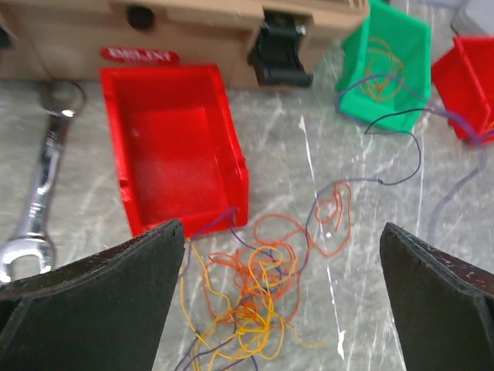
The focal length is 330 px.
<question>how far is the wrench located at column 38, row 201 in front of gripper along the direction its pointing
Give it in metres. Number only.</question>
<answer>0.121</answer>
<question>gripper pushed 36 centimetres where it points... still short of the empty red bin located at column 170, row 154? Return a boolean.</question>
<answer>false</answer>
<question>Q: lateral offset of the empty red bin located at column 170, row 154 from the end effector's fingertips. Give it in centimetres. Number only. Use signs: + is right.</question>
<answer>-14.8</answer>
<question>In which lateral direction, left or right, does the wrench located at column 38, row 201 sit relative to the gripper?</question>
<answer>left</answer>
